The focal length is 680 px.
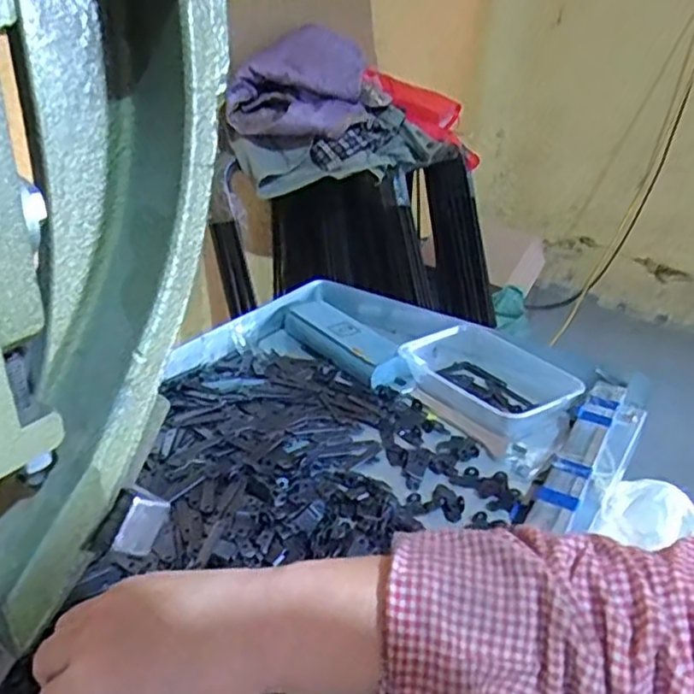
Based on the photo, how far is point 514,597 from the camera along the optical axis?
30.1 cm

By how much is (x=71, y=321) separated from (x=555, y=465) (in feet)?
1.400

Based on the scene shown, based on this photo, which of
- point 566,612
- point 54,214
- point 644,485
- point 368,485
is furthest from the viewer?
point 644,485

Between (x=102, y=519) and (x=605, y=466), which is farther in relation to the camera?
(x=605, y=466)

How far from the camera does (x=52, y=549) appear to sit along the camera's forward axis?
0.729 feet

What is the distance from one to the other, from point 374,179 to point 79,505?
1362 mm

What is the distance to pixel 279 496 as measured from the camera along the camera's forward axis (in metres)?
0.508

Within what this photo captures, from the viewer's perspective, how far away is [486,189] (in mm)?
2736

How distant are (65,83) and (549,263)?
2582 mm

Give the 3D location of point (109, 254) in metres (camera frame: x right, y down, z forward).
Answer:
(-0.081, -0.032, 0.234)

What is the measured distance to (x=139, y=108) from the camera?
0.222m

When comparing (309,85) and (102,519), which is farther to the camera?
(309,85)

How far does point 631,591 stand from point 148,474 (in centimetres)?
36.2

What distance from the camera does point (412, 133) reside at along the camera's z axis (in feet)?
5.009

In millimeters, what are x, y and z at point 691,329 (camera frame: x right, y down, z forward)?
(1289, -66, 2556)

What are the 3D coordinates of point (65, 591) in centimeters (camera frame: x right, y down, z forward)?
(-9.5, 8.3, 23.1)

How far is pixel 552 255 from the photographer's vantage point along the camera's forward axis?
8.731ft

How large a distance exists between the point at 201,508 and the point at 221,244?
1118 mm

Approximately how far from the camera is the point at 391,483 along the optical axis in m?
0.547

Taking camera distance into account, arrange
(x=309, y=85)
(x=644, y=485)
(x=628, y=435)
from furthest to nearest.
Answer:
(x=309, y=85), (x=644, y=485), (x=628, y=435)

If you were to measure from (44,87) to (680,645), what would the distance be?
313 millimetres

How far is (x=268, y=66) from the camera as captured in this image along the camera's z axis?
145.8 centimetres

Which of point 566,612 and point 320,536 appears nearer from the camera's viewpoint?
point 566,612
